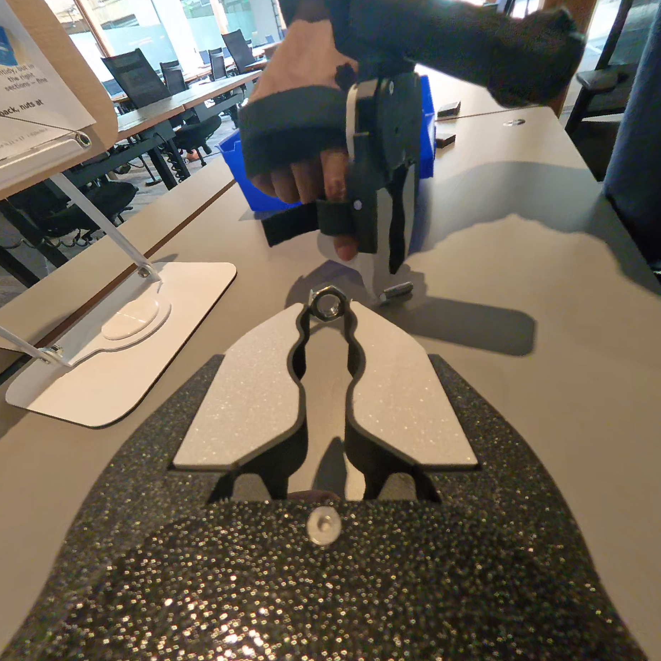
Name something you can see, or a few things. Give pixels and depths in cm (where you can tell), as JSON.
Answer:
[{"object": "silver hex nut", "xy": [327, 307], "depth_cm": 13.4}, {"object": "blue bin", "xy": [237, 152]}, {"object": "beige table", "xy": [541, 415], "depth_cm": 17.8}]

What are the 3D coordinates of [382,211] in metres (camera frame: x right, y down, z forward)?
(0.035, -0.080, 0.194)

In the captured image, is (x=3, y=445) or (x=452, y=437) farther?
(x=3, y=445)

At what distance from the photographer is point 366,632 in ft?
0.125

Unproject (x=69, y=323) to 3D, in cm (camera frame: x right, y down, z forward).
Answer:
(-32.0, -0.9, 35.0)

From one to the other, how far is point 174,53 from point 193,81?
3.271ft

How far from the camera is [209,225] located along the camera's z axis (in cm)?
47.0

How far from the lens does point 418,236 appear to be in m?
0.335

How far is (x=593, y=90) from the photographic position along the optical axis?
0.960 metres

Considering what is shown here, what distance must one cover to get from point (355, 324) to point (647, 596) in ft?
0.555

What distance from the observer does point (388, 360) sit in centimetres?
9.1

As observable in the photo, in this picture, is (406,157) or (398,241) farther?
(398,241)

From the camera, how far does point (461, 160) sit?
1.500ft

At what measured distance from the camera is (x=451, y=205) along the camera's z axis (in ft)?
1.212

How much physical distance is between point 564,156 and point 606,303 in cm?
30.1

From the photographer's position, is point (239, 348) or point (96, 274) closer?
point (239, 348)

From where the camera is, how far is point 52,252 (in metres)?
1.597
